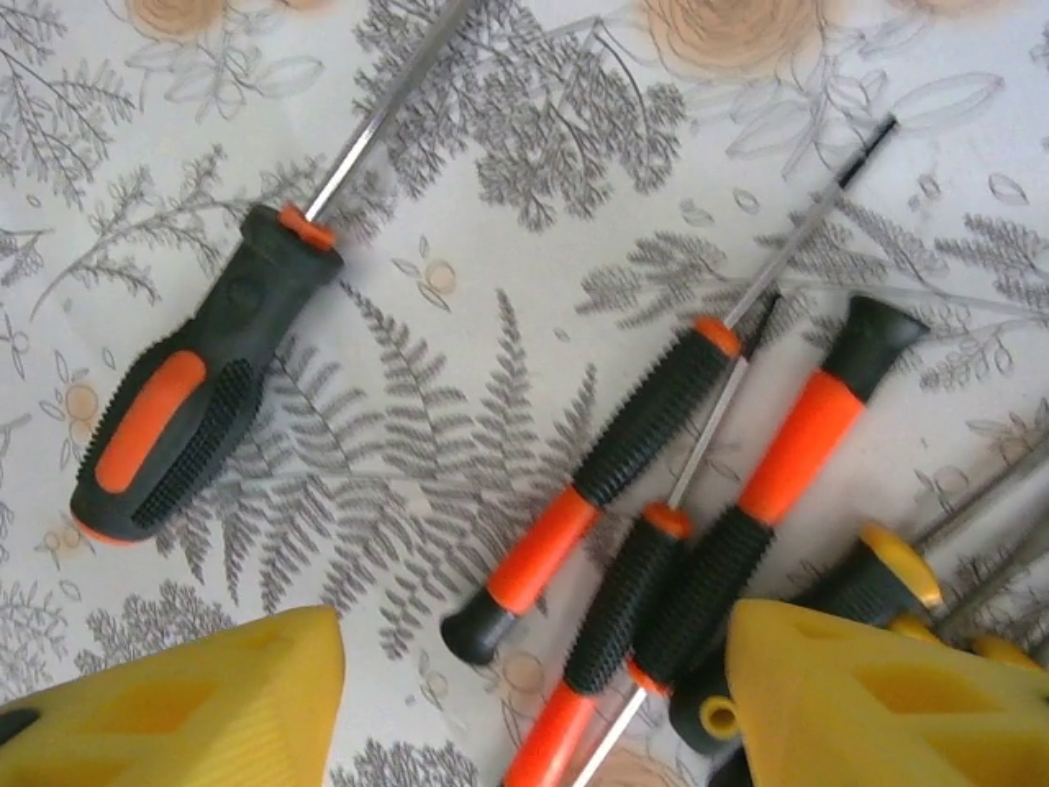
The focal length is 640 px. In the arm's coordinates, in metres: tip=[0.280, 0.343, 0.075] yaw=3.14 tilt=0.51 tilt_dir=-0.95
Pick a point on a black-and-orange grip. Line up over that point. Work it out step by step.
Black-and-orange grip: at (653, 545)
Where the gripper would land: (612, 539)
Offset right in the image: about 0.011 m
Offset up in the image: about 0.002 m
Image right, in the arm's axes = (cos(yaw), sin(yaw)) = (cos(3.14), sin(3.14)) = (-1.000, 0.002)
Image up, in the arm's axes = (-sin(yaw), cos(yaw)) = (-0.002, -1.000)
Move = offset right * image right + offset up * image up = 0.011 * (-1.000, 0.002) + 0.002 * (-0.002, -1.000) = (-0.011, -0.002) m
New position = tip + move = (0.280, 0.343) + (-0.011, -0.002) = (0.269, 0.341) m
Distance to move = sqrt((-0.011)^2 + (-0.002)^2) = 0.011 m
Lined up before moving (within 0.02 m)? 0.011 < 0.02, so yes
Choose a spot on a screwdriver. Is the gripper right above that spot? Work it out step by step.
Screwdriver: at (661, 402)
Where the gripper would land: (612, 539)
Offset right in the image: about 0.013 m
Offset up in the image: about 0.032 m
Image right, in the arm's axes = (cos(yaw), sin(yaw)) = (cos(3.14), sin(3.14)) = (-1.000, 0.002)
Image up, in the arm's axes = (-sin(yaw), cos(yaw)) = (-0.002, -1.000)
Move = offset right * image right + offset up * image up = 0.013 * (-1.000, 0.002) + 0.032 * (-0.002, -1.000) = (-0.013, -0.032) m
New position = tip + move = (0.280, 0.343) + (-0.013, -0.032) = (0.267, 0.311) m
Distance to move = sqrt((-0.013)^2 + (-0.032)^2) = 0.035 m
Lined up (within 0.02 m)? 0.035 >= 0.02, so no
